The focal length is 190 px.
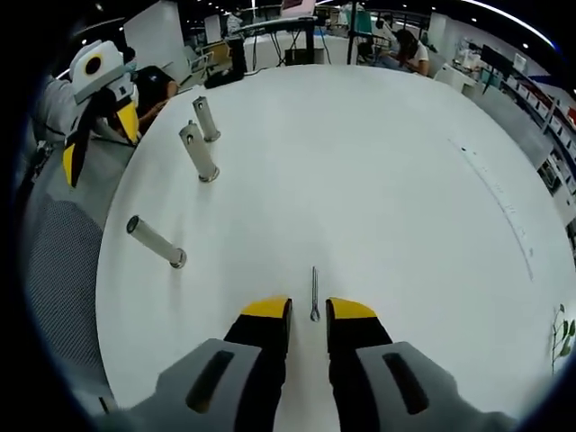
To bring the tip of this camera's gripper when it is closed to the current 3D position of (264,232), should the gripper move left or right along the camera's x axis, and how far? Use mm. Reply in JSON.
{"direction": "left", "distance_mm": 34}

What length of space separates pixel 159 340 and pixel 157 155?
26.5 centimetres

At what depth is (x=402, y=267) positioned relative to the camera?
0.14 m

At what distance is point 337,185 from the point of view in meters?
0.18

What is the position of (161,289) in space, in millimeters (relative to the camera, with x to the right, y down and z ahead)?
(-122, 64, 127)

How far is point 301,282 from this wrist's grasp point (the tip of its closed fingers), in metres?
0.02

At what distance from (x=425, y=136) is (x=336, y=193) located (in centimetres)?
21.0

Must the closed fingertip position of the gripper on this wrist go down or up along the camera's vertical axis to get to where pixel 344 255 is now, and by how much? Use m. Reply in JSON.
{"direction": "up", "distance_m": 0.032}

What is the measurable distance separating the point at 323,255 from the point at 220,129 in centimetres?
23.9

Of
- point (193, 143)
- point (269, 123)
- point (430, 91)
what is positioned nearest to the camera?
point (193, 143)

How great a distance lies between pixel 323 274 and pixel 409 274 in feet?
0.23

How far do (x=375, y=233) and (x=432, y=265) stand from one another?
0.203 ft

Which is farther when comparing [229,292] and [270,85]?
[270,85]

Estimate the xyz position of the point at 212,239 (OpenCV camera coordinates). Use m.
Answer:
(-0.076, 0.020, 0.153)

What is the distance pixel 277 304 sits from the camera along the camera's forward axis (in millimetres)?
101

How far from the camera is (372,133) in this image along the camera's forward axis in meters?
0.23

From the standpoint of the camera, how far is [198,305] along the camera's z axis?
0.12 metres

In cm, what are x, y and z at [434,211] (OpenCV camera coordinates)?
(14.0, -0.6, 16.3)

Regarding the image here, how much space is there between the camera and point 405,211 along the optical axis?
164mm

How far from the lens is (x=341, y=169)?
19.3 centimetres

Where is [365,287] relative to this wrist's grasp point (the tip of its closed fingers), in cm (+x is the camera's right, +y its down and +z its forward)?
(4.5, -0.9, 0.4)

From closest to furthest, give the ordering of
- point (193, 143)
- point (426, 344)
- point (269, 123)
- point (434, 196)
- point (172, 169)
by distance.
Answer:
point (426, 344) → point (193, 143) → point (434, 196) → point (172, 169) → point (269, 123)

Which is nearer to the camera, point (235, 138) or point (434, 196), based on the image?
point (434, 196)

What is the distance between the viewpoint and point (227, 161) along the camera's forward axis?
20.7cm

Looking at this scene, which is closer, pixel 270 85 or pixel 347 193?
pixel 347 193

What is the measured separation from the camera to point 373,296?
0.12 meters
